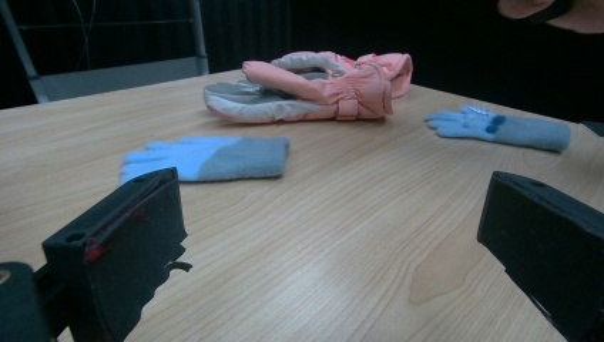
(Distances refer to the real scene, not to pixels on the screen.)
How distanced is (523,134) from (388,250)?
0.744 ft

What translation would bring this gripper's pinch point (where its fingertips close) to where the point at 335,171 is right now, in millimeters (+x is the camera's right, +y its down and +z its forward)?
(18, -6, 145)

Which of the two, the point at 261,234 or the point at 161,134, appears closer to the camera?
the point at 261,234

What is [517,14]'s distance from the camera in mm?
231

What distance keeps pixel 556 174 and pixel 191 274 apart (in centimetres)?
29.8

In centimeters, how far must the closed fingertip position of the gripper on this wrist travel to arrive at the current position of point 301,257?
7.7

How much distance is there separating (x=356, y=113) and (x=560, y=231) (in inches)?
11.14

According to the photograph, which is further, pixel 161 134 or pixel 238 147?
pixel 161 134

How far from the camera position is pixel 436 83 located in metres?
0.635

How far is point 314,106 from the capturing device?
332mm

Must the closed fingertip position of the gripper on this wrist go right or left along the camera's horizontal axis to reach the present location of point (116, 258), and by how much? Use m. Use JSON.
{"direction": "left", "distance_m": 0.050}

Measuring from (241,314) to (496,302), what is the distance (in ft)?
0.411

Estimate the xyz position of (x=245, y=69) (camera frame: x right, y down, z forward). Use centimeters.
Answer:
(-5.6, -10.4, 31.5)

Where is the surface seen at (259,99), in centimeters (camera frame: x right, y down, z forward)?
(-4.4, -7.7, 33.2)

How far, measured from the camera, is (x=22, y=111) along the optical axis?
36.4 cm

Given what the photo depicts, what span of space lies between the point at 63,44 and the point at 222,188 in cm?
110.7

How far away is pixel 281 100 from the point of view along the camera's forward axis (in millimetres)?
329

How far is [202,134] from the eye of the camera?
1.044ft

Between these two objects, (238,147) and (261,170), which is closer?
(261,170)

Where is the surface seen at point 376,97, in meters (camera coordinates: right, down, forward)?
(0.081, -0.077, 0.326)

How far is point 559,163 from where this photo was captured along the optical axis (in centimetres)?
27.8

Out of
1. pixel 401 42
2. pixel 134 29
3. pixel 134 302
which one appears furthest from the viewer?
pixel 134 29

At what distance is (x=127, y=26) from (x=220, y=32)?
303 mm

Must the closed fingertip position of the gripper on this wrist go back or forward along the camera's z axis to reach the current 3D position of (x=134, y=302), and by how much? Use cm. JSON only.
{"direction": "back", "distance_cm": 4.1}

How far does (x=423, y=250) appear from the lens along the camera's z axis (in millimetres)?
182

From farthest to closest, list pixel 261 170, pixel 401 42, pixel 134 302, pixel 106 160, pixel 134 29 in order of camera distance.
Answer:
pixel 134 29, pixel 401 42, pixel 106 160, pixel 261 170, pixel 134 302

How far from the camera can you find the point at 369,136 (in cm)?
32.1
